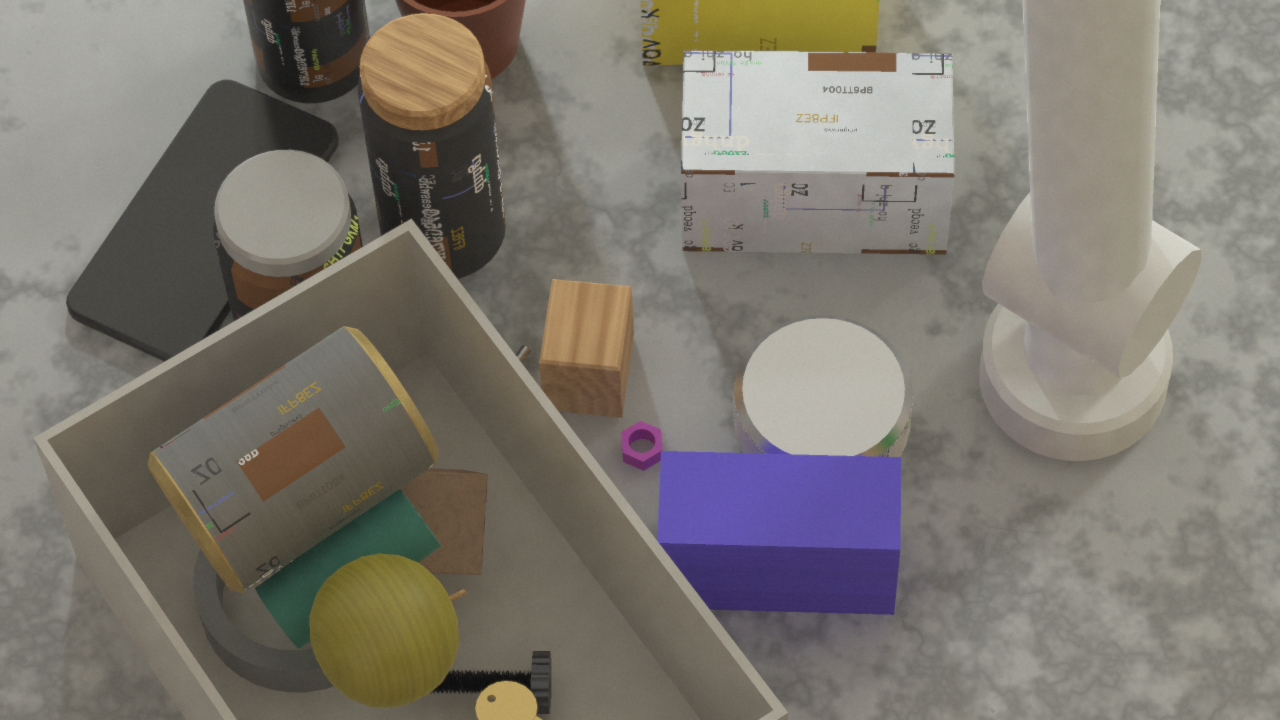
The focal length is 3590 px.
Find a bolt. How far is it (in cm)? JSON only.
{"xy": [486, 678], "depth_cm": 164.7}
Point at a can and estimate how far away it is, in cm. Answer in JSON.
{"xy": [294, 458], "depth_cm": 155.2}
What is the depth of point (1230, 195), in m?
1.790
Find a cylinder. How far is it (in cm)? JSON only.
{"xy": [339, 549], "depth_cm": 159.4}
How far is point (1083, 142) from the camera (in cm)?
145.7
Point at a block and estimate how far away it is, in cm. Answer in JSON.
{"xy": [587, 347], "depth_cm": 169.8}
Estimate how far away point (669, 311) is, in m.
1.764
